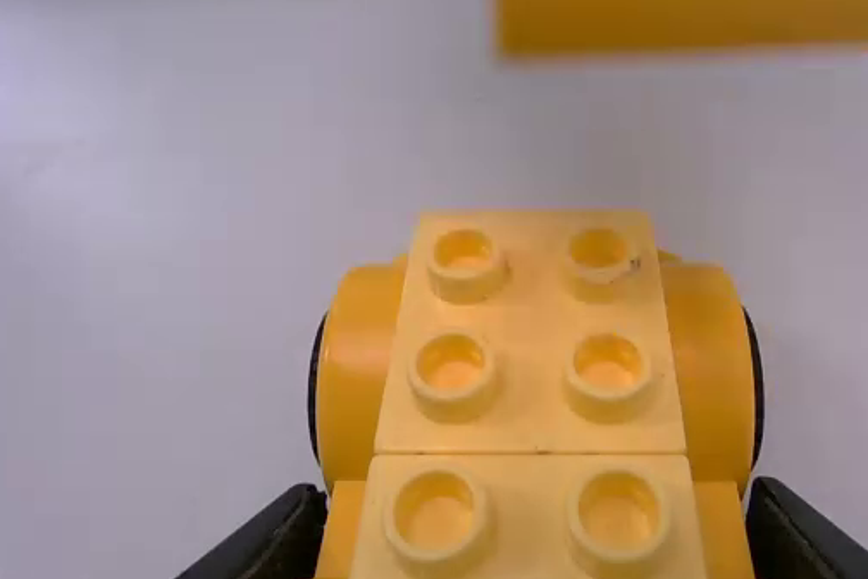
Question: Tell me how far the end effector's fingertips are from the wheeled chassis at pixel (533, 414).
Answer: about 0.03 m

